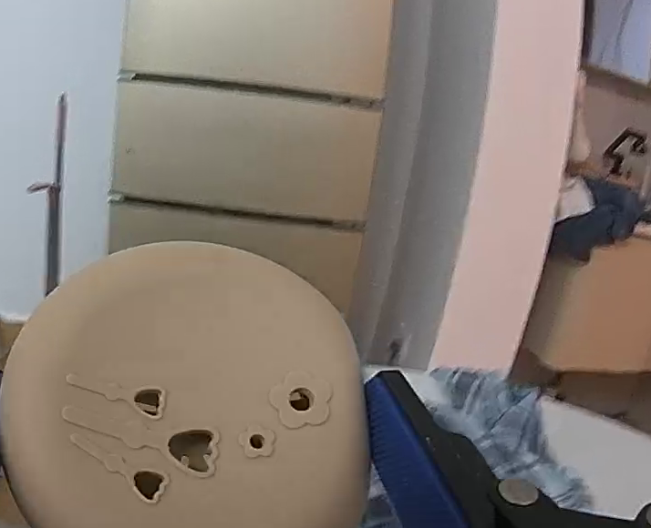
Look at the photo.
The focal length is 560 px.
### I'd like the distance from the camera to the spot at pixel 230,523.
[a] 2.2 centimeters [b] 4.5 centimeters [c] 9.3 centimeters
[c] 9.3 centimeters

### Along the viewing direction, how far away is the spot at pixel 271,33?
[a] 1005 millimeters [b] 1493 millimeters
[a] 1005 millimeters

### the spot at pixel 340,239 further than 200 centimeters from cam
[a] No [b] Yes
[a] No

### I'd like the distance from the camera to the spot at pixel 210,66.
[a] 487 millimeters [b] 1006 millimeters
[b] 1006 millimeters

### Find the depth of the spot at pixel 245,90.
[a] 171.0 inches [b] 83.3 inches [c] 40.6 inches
[c] 40.6 inches

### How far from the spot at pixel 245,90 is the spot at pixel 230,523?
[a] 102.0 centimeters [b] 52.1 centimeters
[a] 102.0 centimeters

